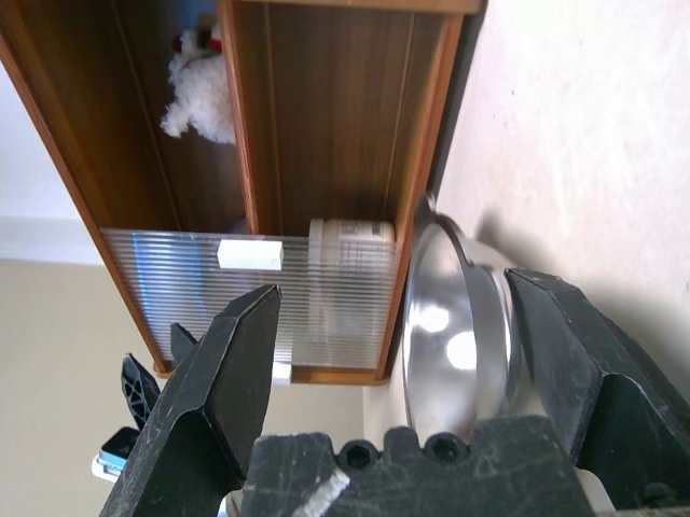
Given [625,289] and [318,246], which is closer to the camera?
[625,289]

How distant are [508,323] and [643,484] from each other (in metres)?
0.055

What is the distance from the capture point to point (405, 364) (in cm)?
27.6

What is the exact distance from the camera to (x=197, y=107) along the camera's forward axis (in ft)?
1.433

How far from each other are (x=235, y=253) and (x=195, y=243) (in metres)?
0.053

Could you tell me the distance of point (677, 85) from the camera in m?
0.112

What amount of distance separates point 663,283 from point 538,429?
0.260ft

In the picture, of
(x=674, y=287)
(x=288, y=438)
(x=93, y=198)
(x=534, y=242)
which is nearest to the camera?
(x=288, y=438)

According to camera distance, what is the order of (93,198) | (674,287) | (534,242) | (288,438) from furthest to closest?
(93,198), (534,242), (674,287), (288,438)

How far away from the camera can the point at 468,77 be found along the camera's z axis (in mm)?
315

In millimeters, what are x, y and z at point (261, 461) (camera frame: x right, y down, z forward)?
(-12, 30, 61)

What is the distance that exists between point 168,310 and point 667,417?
573 millimetres

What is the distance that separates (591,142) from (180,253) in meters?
0.444

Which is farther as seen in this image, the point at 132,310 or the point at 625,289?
the point at 132,310

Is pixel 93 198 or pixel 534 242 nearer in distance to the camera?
pixel 534 242

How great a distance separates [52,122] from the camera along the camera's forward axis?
0.388m

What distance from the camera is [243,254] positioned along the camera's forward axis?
18.50 inches

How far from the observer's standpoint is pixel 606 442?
7.1cm

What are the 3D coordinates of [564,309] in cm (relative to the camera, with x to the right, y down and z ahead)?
(4.3, 1.0, 8.0)

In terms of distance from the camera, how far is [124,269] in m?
0.514

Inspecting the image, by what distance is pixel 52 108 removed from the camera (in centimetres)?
38.7

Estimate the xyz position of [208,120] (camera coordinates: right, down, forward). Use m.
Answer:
(-0.139, -0.148, 0.439)

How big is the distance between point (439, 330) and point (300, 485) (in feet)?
0.642
